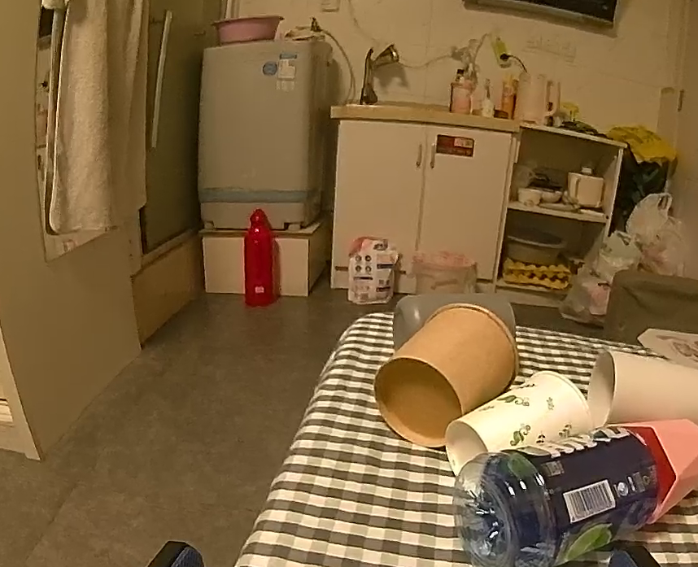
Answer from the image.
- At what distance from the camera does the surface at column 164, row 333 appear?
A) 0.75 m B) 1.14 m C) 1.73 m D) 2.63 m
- C
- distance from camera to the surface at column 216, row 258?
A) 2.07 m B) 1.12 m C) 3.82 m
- A
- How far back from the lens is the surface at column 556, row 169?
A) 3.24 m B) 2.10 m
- B
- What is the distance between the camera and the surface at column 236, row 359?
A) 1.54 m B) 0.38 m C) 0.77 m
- A
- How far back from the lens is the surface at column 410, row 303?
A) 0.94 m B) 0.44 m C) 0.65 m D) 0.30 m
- B
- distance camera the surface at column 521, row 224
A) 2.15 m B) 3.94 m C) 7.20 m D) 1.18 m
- A
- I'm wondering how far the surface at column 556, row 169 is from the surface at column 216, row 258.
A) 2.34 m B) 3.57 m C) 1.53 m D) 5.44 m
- C
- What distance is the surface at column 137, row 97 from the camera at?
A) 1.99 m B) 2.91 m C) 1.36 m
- C
